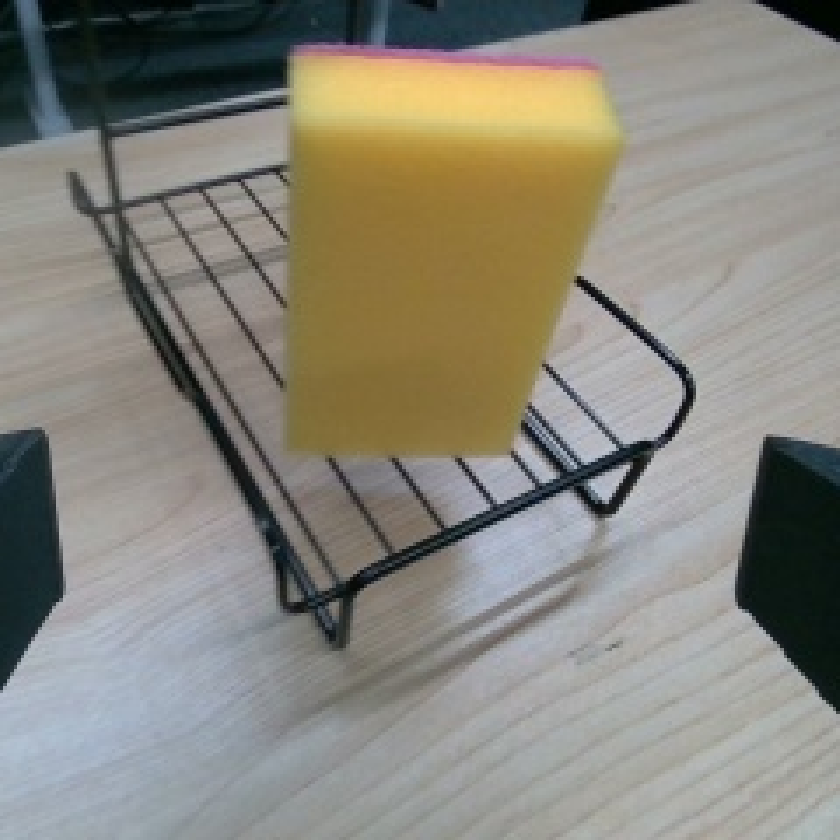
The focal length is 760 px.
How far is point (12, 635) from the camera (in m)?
0.079
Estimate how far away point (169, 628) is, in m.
0.232
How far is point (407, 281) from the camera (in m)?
0.183
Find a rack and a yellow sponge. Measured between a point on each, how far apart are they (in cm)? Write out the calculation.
Rack: pixel (344, 512), depth ~ 26.2 cm
Yellow sponge: pixel (453, 148), depth ~ 15.7 cm
Difference across the image ~ 9.0 cm
Depth difference = 26.2 - 15.7 = 10.5 cm
Distance = sqrt(difference across the image**2 + depth difference**2) = sqrt(9.0**2 + 10.5**2) = 13.8 cm
